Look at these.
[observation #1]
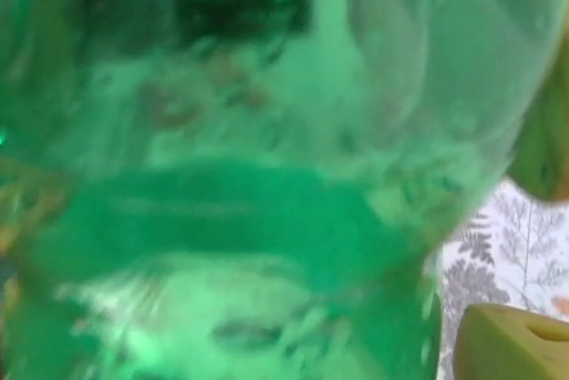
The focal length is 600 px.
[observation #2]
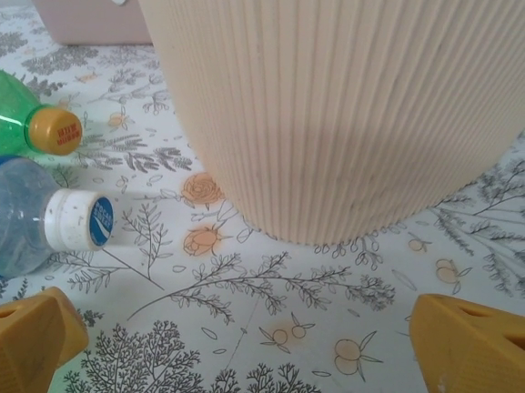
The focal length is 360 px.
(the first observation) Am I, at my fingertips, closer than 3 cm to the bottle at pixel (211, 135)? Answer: nope
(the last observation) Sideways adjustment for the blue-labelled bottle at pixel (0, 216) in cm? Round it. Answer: The sideways correction needed to align the end effector with the blue-labelled bottle at pixel (0, 216) is 11 cm left.
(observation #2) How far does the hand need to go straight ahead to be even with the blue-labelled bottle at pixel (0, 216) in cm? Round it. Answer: Looking down the gripper's axis, the fingertips are behind the blue-labelled bottle at pixel (0, 216) by 7 cm.
